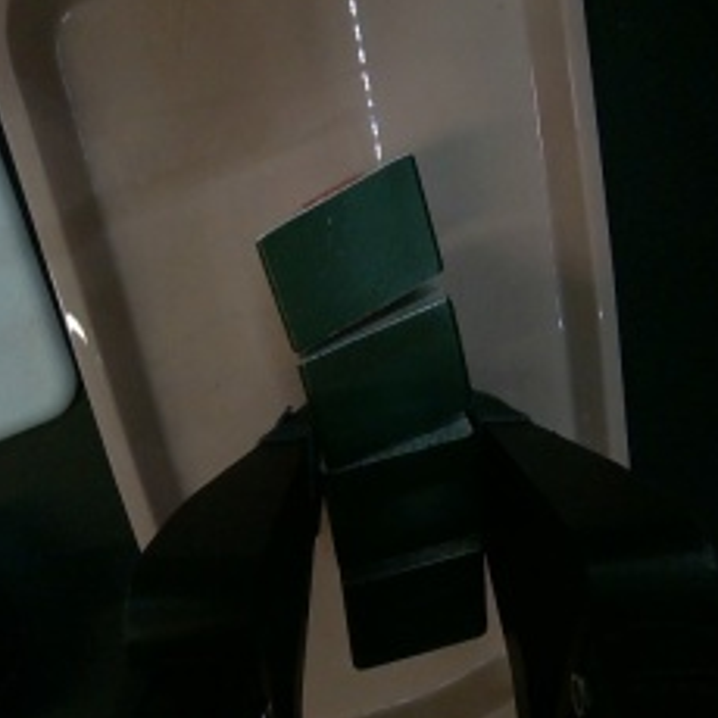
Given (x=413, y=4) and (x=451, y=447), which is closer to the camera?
(x=451, y=447)

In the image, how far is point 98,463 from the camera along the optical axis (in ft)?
0.506

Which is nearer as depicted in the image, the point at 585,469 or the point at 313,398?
the point at 585,469

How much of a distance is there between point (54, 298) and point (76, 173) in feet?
0.093

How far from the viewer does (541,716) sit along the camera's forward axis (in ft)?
0.318

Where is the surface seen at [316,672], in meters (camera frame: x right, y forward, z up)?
(-0.015, 0.175, -0.084)

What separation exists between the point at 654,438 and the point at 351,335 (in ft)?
0.433

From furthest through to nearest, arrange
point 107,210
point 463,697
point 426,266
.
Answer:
point 463,697, point 107,210, point 426,266

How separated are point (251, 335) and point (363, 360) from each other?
0.053 metres

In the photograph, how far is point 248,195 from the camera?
145 mm

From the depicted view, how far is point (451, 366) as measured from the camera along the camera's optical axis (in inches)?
4.43

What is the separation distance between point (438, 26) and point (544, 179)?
4.9cm

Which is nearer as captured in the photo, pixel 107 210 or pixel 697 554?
pixel 697 554

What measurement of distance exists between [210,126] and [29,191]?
0.049 metres

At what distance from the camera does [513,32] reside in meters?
0.147

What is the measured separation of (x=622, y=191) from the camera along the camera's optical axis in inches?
6.33

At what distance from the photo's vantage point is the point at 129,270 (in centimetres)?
14.5

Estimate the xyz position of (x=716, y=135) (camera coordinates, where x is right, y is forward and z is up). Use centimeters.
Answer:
(12.2, 16.2, 5.7)

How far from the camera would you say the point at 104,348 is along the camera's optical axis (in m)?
0.143

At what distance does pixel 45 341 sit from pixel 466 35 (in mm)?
142

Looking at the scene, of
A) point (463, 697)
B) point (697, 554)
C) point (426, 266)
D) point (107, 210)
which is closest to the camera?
point (697, 554)

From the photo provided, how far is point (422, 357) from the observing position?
112mm

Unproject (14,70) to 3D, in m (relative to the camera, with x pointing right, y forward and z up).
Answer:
(-0.088, 0.126, 0.055)
